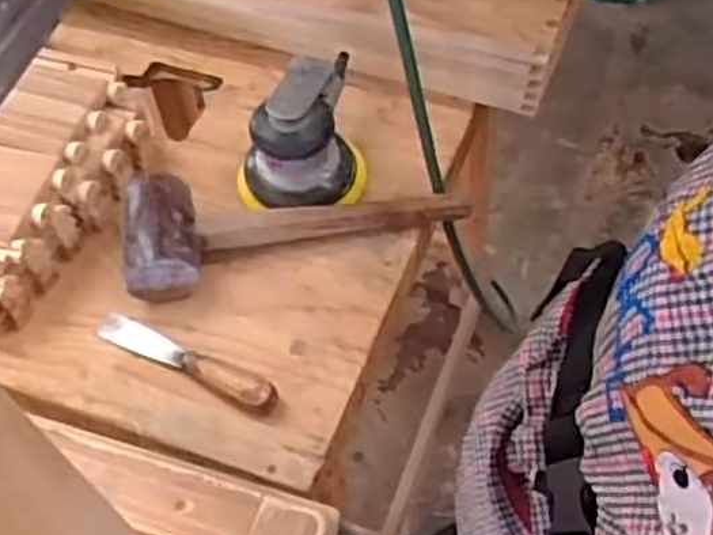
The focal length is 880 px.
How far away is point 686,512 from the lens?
295 mm

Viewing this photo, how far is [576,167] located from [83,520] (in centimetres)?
165.8

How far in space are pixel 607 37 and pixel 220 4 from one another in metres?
1.440

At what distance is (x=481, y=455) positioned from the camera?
550 mm

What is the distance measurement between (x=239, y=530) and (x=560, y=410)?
25.1 cm

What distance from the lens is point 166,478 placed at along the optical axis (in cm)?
60.2

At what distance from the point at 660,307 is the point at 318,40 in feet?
2.228

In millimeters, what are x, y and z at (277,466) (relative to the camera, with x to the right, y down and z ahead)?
(-60, 153, 678)

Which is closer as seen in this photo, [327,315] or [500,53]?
[327,315]

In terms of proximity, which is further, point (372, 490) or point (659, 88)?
point (659, 88)

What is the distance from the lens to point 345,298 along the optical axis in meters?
0.763

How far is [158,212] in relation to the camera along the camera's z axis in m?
0.742

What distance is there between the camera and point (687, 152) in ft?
6.427

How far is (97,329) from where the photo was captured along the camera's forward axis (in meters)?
0.760

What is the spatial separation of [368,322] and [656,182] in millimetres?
1304

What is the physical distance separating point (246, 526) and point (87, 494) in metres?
0.143

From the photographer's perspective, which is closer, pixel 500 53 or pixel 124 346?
pixel 124 346

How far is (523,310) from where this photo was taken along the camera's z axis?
1.771 metres

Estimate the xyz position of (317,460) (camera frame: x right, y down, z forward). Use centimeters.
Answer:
(-3.0, 14.9, 68.0)

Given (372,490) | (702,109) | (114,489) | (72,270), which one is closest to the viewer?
(114,489)

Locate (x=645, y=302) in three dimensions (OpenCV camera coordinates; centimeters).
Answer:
(10.2, 1.2, 30.5)

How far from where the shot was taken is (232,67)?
3.107 ft

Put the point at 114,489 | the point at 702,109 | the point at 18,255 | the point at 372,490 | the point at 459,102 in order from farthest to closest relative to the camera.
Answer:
the point at 702,109 → the point at 372,490 → the point at 459,102 → the point at 18,255 → the point at 114,489
